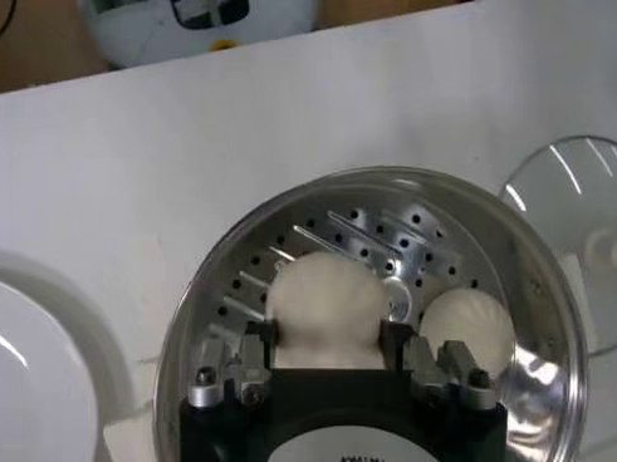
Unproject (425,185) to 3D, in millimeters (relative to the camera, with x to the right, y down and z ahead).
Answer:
(83, -33, 298)

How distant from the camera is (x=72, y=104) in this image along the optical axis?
1.401 feet

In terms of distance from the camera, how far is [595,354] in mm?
557

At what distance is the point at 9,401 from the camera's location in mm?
415

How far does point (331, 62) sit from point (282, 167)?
13.6 cm

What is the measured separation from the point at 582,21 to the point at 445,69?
0.701 ft

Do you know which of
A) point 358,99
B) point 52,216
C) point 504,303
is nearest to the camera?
point 504,303

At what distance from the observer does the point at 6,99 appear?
1.360 ft

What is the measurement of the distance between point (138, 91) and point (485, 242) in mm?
375

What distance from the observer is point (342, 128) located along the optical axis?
19.16 inches

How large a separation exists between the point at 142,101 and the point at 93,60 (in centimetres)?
82.5

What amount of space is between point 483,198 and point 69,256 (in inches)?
15.67

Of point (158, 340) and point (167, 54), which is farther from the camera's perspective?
point (167, 54)

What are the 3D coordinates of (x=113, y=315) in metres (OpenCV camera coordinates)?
(-0.207, 0.090, 0.439)

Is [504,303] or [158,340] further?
[158,340]

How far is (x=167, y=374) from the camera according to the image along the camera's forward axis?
10.23 inches

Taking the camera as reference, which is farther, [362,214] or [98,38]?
[98,38]

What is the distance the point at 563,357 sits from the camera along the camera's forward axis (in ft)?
1.01

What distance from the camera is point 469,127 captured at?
51.9 cm

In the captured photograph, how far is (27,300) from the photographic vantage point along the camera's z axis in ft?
1.30

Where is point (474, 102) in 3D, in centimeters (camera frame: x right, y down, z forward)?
(20.7, -16.1, 52.0)

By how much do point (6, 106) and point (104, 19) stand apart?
62.2cm

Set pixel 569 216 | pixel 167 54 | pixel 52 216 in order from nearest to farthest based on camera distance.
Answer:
pixel 52 216 < pixel 569 216 < pixel 167 54
